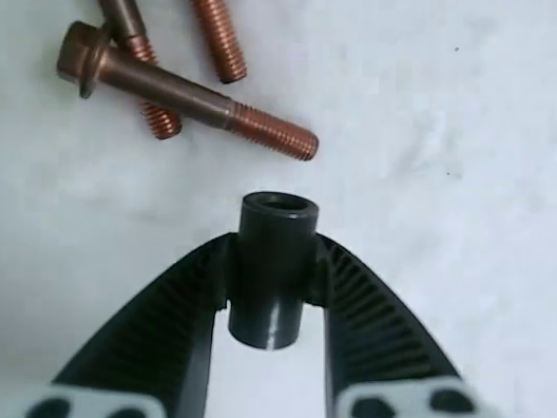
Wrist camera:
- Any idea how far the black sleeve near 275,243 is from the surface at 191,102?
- The distance is about 4.8 centimetres.
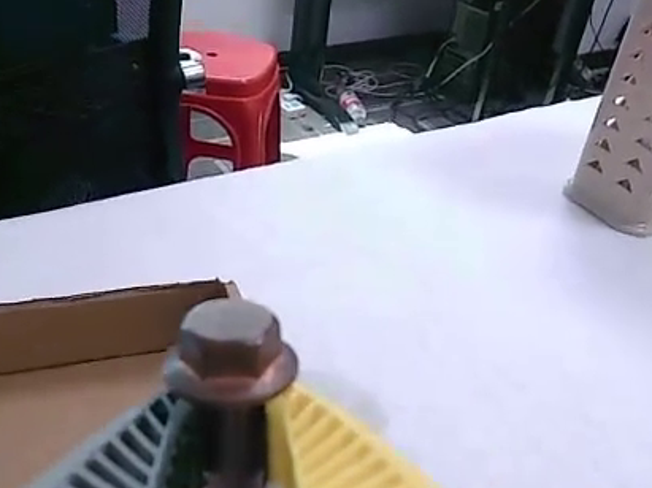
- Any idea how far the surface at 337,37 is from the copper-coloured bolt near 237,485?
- The distance is about 253.4 centimetres.
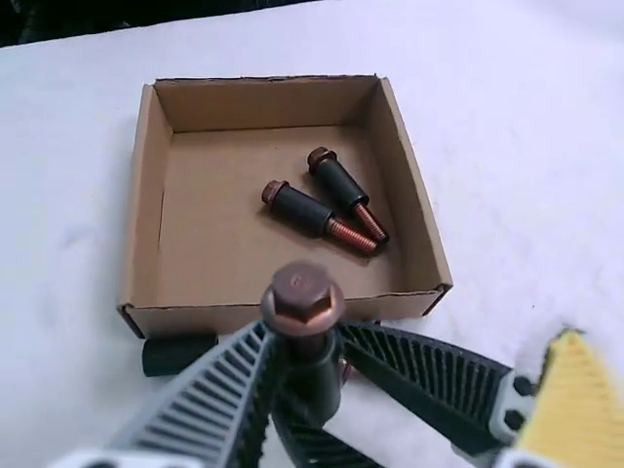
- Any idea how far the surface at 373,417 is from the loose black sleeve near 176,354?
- The distance is about 9.8 centimetres.
